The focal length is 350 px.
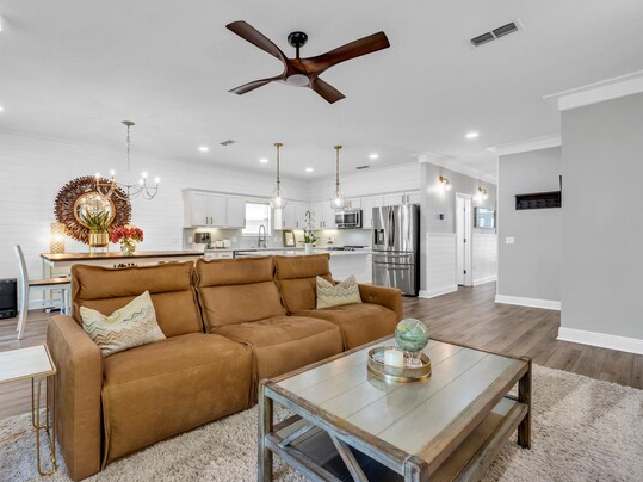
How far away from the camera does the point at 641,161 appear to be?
12.4 ft

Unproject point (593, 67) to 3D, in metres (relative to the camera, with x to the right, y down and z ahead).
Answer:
(2.53, -1.62, 3.47)

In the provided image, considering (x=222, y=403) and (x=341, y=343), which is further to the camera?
(x=341, y=343)

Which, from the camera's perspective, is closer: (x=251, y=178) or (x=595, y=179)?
(x=595, y=179)

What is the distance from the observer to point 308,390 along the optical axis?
1624 mm

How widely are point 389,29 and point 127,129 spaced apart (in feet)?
13.1

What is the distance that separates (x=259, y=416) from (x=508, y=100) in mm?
4330

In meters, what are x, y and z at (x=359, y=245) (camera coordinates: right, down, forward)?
(0.88, 0.10, 8.43)

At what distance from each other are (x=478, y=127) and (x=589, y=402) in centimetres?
382

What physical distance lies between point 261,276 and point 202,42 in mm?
2024

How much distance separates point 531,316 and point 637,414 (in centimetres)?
307

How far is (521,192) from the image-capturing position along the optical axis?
20.2 feet

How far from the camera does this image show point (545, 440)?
6.85 feet

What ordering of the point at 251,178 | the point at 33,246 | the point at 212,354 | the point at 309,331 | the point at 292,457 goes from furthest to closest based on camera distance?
the point at 251,178, the point at 33,246, the point at 309,331, the point at 212,354, the point at 292,457

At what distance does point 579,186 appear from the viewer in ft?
13.4

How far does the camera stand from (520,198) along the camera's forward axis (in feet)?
20.2

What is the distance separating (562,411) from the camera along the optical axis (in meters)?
2.43

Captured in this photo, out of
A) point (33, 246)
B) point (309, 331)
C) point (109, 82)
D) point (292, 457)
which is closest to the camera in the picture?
point (292, 457)

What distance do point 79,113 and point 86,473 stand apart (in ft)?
14.1

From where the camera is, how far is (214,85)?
356 centimetres

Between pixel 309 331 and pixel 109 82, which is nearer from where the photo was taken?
pixel 309 331

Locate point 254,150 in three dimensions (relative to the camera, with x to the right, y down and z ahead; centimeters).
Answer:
(-123, -162, 624)

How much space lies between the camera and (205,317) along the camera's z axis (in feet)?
8.85
